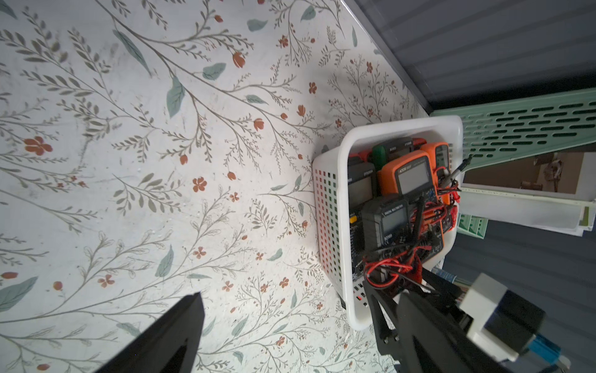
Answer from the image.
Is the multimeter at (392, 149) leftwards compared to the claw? no
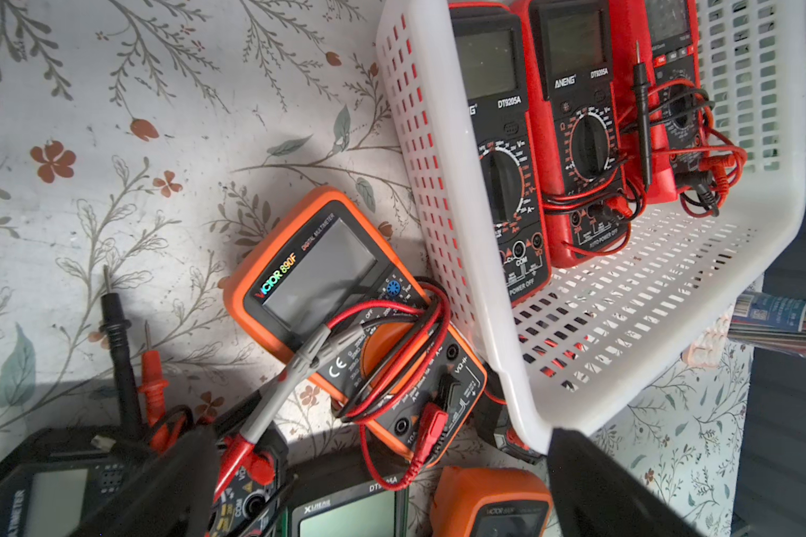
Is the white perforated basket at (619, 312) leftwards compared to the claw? no
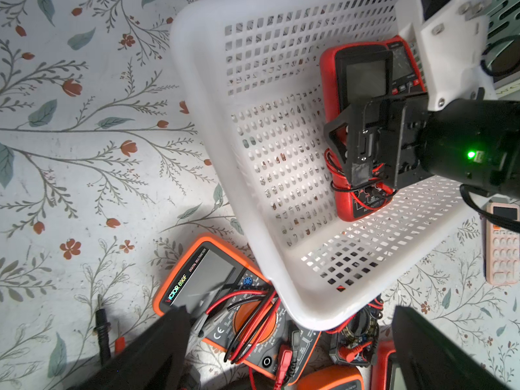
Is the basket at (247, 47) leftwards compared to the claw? yes
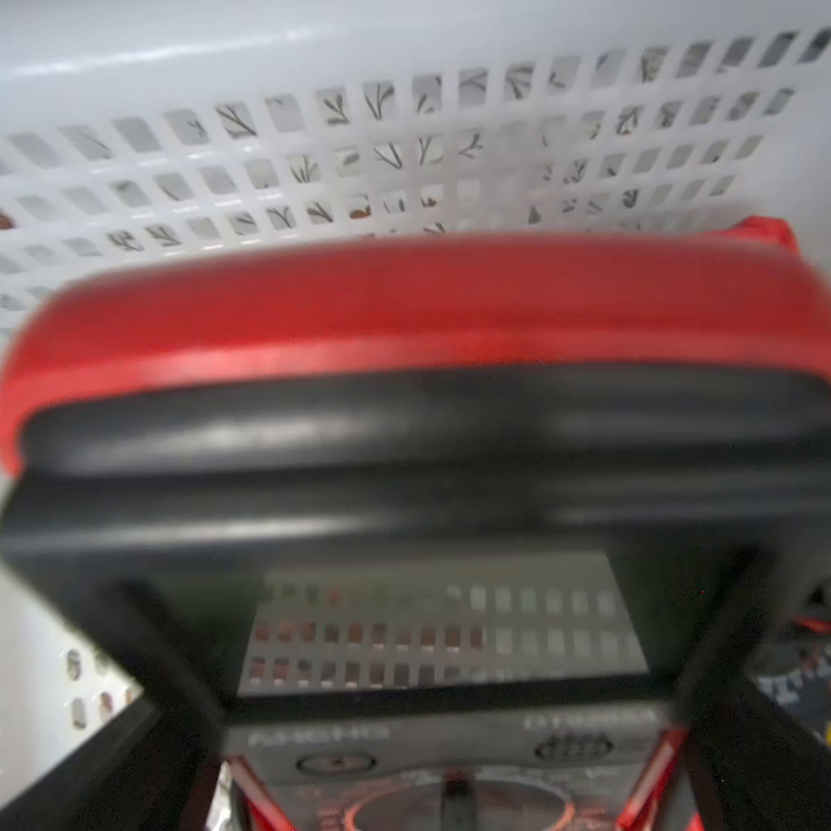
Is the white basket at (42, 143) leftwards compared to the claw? yes
